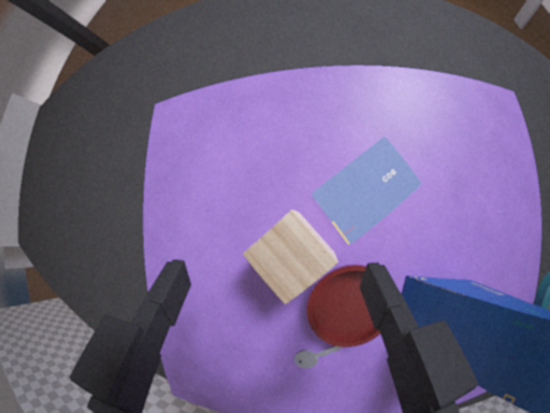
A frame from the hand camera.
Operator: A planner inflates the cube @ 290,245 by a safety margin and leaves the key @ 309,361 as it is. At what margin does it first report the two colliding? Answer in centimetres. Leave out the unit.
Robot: 6.6
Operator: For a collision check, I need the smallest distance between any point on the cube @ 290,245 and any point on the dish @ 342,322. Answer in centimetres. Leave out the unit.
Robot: 0.8
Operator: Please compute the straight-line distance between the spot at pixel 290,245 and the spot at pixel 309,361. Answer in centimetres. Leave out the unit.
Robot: 12.6
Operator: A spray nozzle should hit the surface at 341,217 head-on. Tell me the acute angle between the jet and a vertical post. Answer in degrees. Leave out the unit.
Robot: 0
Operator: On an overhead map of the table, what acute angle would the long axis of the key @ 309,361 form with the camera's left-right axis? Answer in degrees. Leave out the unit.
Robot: 26
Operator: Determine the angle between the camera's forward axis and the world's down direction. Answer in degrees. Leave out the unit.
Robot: 13
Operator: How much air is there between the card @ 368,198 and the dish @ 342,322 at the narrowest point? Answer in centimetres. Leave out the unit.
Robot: 1.7
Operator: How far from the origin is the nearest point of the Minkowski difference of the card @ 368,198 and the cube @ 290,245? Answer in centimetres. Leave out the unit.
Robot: 1.3
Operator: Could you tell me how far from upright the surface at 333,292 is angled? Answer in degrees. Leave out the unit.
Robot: 90
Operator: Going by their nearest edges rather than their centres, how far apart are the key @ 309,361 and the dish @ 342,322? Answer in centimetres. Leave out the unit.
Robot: 0.5
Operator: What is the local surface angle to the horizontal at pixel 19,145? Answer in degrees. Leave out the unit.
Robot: 90
